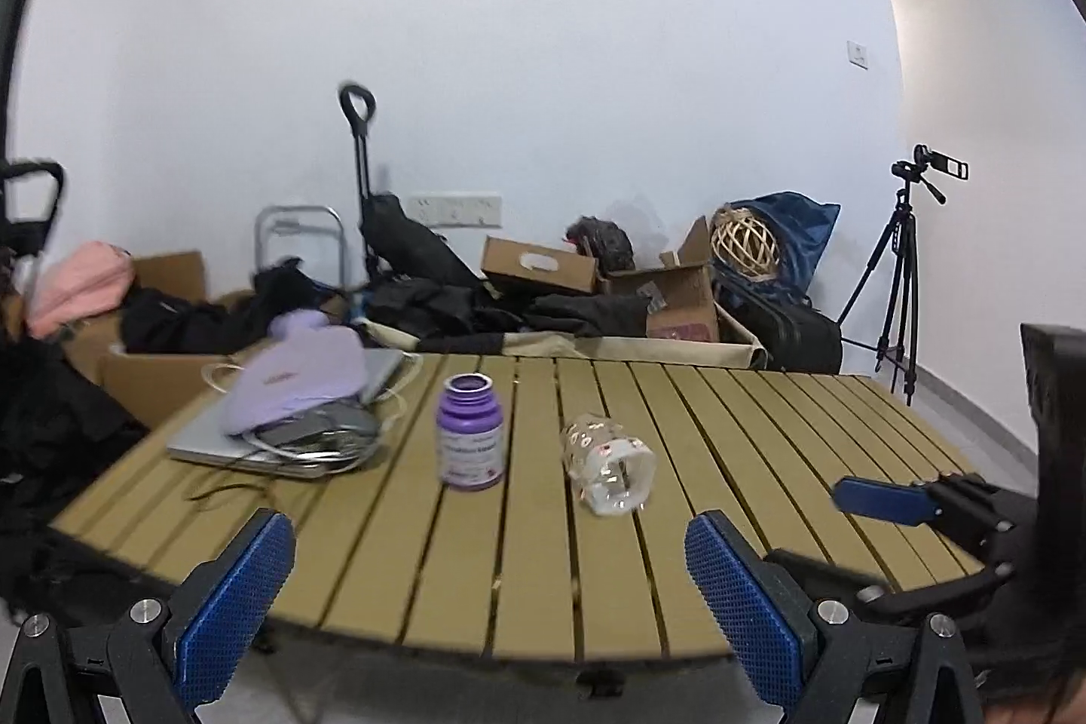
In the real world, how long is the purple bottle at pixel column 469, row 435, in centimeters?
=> 11.0 cm
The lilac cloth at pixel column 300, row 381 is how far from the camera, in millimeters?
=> 509 mm
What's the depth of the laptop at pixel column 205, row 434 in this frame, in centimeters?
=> 46.5 cm
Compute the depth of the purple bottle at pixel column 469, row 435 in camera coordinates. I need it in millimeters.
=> 404 mm
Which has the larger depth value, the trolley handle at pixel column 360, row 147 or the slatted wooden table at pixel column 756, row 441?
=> The trolley handle
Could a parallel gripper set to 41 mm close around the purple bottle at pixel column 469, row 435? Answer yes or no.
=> No
